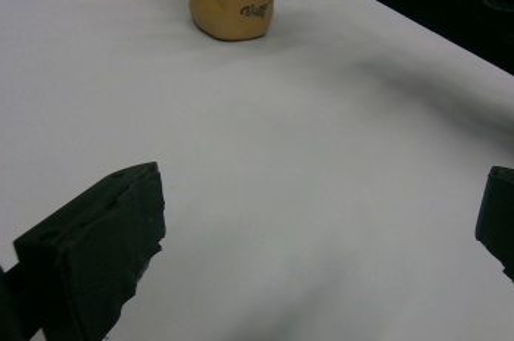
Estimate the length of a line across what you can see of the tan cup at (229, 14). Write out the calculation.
Real span ≈ 7.9 cm
Edges: (192, 14), (271, 14)
Apparent span = 271 - 192 = 79 px
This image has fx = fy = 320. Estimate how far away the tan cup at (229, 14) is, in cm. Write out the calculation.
Distance from the camera = focal length * real span / apparent span = 320 * 7.9 / 79 = 32.0 cm
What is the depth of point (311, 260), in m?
0.18
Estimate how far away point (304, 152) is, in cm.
23.7
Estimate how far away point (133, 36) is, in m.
0.28
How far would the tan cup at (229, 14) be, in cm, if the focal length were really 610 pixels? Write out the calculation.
Distance from the camera = focal length * real span / apparent span = 610 * 7.9 / 79 = 61.0 cm
